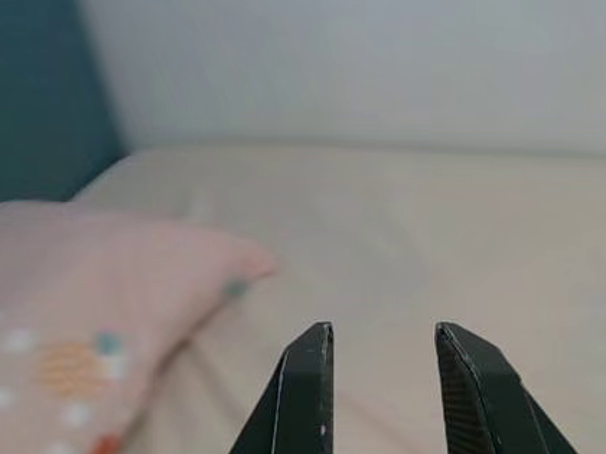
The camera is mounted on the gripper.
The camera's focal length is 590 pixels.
Operator: In this picture, how far from the camera is the spot at pixel (x=117, y=418), in centimetres? Number only.
Robot: 50.0
Operator: Along the viewing direction, how far away is the spot at pixel (x=106, y=55), in centimetres? Number only.
Robot: 101.5
Operator: In the actual world, the spot at pixel (x=3, y=381) is how far from the spot at pixel (x=106, y=55), in centimetres? Number only.
Robot: 68.7
Operator: Distance to the spot at pixel (x=111, y=176) exceeds distance to the spot at pixel (x=466, y=398) by how much, in centimetres? Number only.
Robot: 90.0
Operator: How distant is the spot at pixel (x=466, y=398) from the spot at pixel (x=111, y=176), in centimetres? Number only.
Robot: 96.5
Operator: Tell me how far into the scene the spot at pixel (x=29, y=365) sits, measured from the camera. Use centimetres. Number only.
Robot: 48.4
Operator: Where along the depth axis is the spot at pixel (x=3, y=381), counting from the camera, in centimetres? Number only.
Robot: 46.6
Operator: What's the camera depth reading for the spot at pixel (x=62, y=330), in centimetres? Number only.
Robot: 51.9
